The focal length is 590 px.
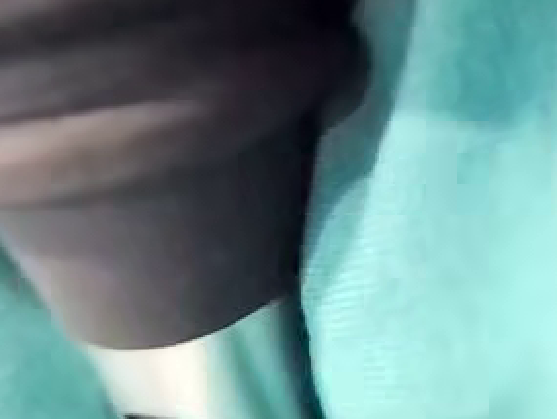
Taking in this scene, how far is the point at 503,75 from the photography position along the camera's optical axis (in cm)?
7.0

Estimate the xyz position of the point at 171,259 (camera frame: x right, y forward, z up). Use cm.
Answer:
(-1.5, 8.5, -0.7)

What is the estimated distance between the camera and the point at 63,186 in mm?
95

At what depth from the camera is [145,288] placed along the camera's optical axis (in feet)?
0.286

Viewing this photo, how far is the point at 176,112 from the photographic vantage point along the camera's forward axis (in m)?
0.085

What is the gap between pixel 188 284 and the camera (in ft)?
0.279

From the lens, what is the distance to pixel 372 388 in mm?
72

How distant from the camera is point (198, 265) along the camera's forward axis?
0.084m

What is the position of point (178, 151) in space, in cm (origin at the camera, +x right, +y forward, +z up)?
(-1.3, 8.3, 0.8)

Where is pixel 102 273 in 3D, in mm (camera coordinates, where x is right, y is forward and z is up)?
(-25, 88, -9)

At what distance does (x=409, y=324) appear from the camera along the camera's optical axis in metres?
0.070

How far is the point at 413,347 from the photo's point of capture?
0.070 meters
